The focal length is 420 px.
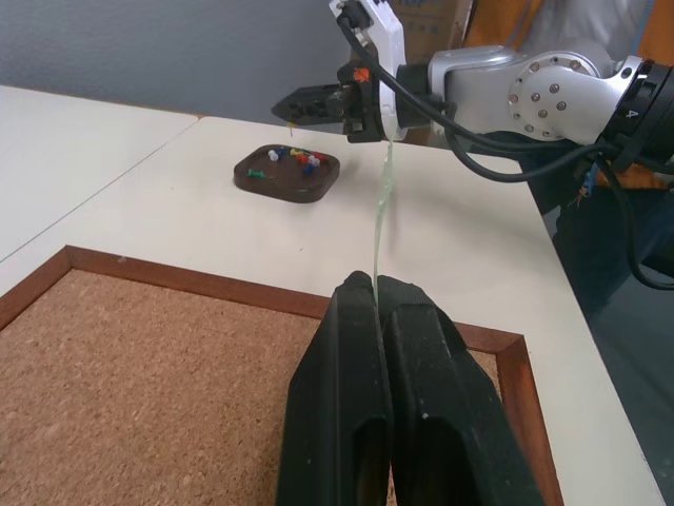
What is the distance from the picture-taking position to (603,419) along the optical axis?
21.1 centimetres

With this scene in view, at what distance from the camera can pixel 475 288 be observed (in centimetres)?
28.9

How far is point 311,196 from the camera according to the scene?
0.370m

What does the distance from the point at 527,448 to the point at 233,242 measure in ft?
0.752

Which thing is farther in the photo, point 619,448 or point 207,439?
point 619,448

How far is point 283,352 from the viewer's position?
8.51 inches

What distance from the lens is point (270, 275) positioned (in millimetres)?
280

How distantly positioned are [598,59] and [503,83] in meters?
0.053

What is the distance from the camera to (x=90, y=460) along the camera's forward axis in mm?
163

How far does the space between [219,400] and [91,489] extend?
0.187 ft

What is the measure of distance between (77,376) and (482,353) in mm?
206

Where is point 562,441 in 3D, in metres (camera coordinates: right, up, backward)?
(0.109, -0.088, -0.198)

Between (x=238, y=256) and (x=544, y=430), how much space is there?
0.213 metres

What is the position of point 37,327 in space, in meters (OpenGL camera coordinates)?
(-0.156, -0.036, -0.215)

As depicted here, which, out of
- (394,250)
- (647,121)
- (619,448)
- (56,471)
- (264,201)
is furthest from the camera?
(264,201)

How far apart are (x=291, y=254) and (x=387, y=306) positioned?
23.2 centimetres

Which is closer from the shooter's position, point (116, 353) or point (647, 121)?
point (116, 353)

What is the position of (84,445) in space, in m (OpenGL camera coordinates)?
(-0.102, -0.076, -0.168)

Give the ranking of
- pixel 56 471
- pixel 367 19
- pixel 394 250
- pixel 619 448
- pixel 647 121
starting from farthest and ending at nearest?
pixel 394 250 → pixel 367 19 → pixel 647 121 → pixel 619 448 → pixel 56 471

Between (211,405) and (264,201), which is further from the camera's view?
(264,201)

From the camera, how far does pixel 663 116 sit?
232mm

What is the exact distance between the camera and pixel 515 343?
0.753 ft

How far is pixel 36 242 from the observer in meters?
0.293
